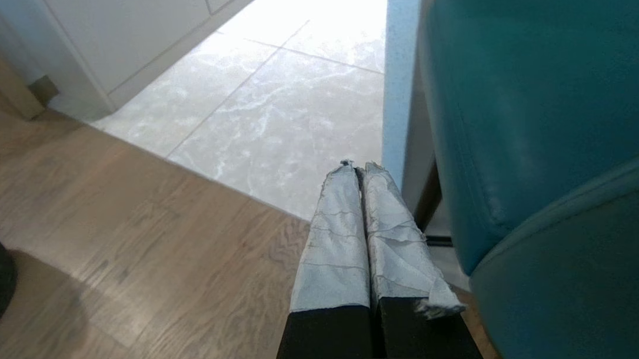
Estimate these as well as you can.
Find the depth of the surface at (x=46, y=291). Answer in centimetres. It's roughly 92.2 centimetres from the lens.
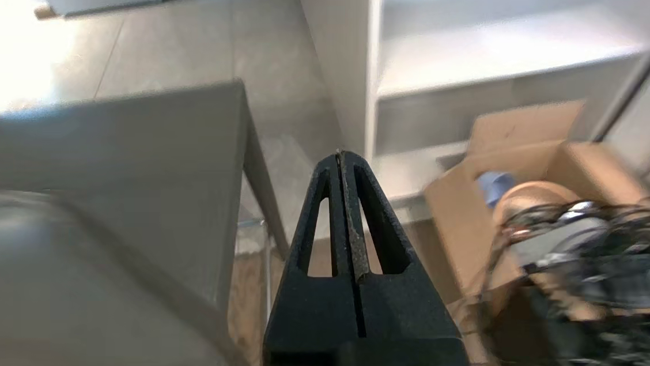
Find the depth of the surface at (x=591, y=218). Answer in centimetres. It's roughly 77.9 centimetres from the lens.
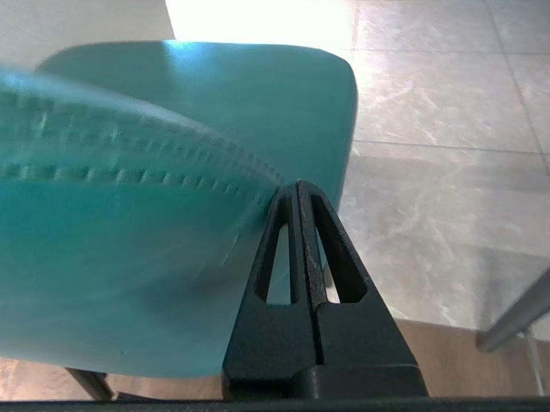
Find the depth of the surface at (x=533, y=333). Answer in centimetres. It's roughly 81.7 centimetres from the lens.
